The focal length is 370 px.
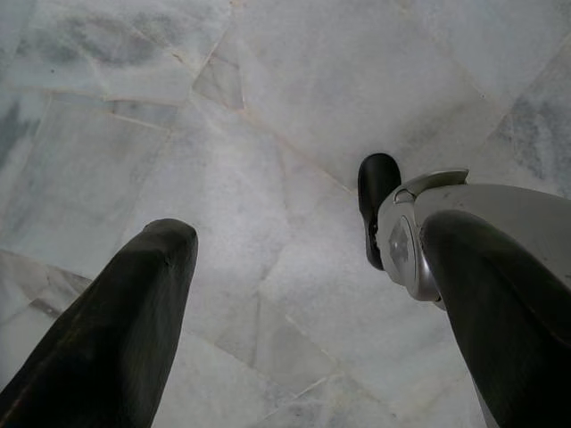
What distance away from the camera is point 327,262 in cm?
63.9

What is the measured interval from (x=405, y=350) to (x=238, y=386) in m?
0.318

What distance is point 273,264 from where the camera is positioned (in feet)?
2.110

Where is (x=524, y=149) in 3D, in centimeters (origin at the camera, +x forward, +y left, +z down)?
(59.3, -38.7, -10.5)

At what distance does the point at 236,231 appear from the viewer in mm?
637

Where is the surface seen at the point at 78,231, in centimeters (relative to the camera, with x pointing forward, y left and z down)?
(66.1, 38.3, 3.3)

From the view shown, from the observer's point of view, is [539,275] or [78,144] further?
[78,144]

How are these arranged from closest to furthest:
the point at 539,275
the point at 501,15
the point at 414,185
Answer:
the point at 539,275
the point at 414,185
the point at 501,15

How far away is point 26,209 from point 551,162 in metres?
0.916

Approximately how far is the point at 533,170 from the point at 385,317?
350 mm

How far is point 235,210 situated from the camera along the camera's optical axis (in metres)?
0.631

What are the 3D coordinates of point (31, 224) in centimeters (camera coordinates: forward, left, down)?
(66.2, 47.1, 2.0)

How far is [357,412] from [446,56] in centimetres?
65.1

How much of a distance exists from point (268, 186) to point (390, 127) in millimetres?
223

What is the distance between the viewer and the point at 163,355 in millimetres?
75

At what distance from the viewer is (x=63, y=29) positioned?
0.598 m

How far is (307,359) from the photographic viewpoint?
0.676 metres

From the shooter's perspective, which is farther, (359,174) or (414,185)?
(359,174)

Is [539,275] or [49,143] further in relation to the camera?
[49,143]

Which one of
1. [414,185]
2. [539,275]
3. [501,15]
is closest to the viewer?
[539,275]

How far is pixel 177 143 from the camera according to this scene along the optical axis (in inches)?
24.45

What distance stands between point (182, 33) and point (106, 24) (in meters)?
0.128

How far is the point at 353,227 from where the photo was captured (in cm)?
62.8
